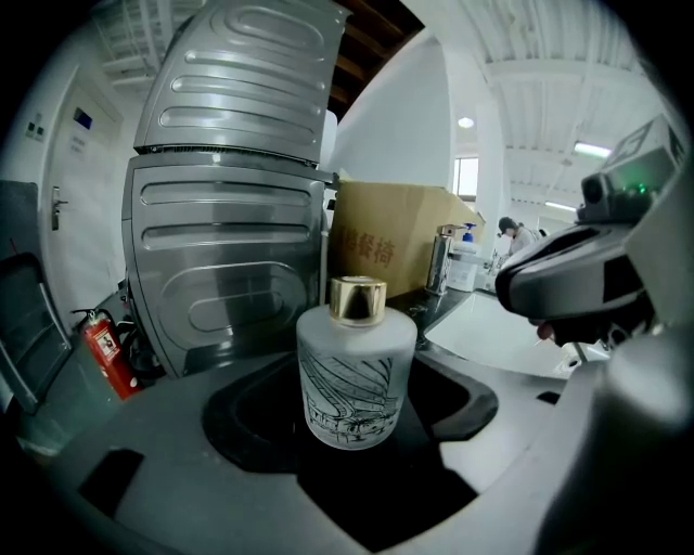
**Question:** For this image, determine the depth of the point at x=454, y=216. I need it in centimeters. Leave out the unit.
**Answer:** 40.5

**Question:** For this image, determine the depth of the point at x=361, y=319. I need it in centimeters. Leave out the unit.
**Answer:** 7.1

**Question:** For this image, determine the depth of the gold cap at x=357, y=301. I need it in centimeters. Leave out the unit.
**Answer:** 7.0

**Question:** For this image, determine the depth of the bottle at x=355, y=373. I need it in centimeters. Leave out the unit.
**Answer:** 5.7

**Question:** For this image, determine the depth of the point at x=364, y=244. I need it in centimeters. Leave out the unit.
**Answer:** 59.0

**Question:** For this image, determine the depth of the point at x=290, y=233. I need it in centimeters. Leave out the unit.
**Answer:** 40.8

